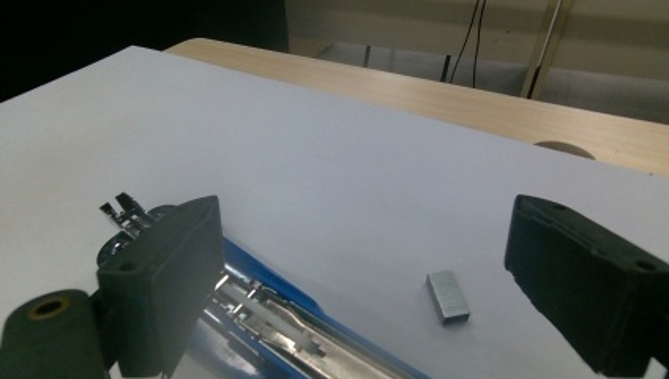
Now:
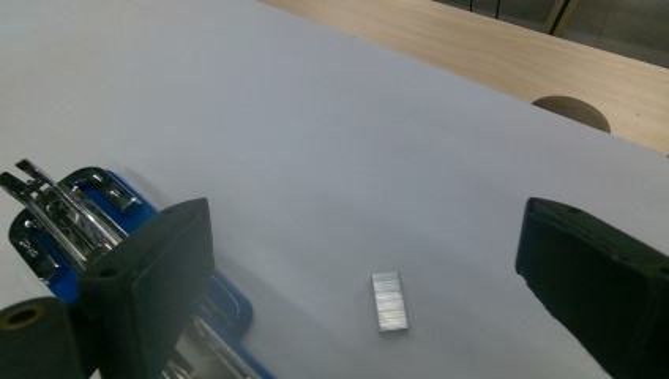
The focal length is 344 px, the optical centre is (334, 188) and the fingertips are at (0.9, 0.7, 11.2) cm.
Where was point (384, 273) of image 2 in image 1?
[438, 272]
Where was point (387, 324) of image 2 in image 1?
[449, 312]
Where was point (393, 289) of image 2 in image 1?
[449, 284]
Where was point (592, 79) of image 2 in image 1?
[573, 128]
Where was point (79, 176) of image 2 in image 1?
[158, 211]
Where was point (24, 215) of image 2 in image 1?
[116, 239]
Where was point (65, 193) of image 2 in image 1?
[153, 220]
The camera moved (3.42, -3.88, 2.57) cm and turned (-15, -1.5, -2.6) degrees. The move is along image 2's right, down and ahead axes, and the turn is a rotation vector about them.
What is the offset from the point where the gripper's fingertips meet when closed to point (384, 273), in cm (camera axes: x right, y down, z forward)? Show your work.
Same point in image 1: (438, 272)
Lens distortion: small
Corrected for the turn = (438, 272) rotated by (15, 1.5, 2.6) degrees = (443, 185)
Disparity in y = 185 - 273 = -88 px
Pixels from centre = 185 - 188 = -3 px
Depth = (focal length * move down - pixels from centre * move ahead) / disparity = (344 * (-3.88) - (-3) * 2.57) / (-88) = (-1334.72 - (-7.71)) / (-88) = -1327.01 / (-88) = 15.1 cm
Right of the camera = (x - centre x) * depth / focal length = (384 - 334) * 15.1 / 344 = 2.2 cm
Down from the camera = (y - centre y) * depth / focal length = (273 - 188) * 15.1 / 344 = 3.7 cm
From the fingertips = (right, down, depth) - fingertips = (2.2, 3.7, 15.1) - (0.9, 0.7, 11.2) = (1.3, 3.0, 3.9) cm
Between the fingers? no
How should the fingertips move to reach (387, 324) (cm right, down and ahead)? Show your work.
Same point in image 1: (449, 312)
Lens distortion: small
Corrected for the turn = (449, 312) rotated by (15, 1.5, 2.6) degrees = (449, 223)
Disparity in y = 223 - 324 = -101 px
Pixels from centre = 223 - 188 = 35 px
Depth = (focal length * move down - pixels from centre * move ahead) / disparity = (344 * (-3.88) - 35 * 2.57) / (-101) = (-1334.72 - 89.95) / (-101) = -1424.67 / (-101) = 14.1 cm
Right of the camera = (x - centre x) * depth / focal length = (387 - 334) * 14.1 / 344 = 2.2 cm
Down from the camera = (y - centre y) * depth / focal length = (324 - 188) * 14.1 / 344 = 5.6 cm
From the fingertips = (right, down, depth) - fingertips = (2.2, 5.6, 14.1) - (0.9, 0.7, 11.2) = (1.3, 4.9, 2.9) cm
Between the fingers? no
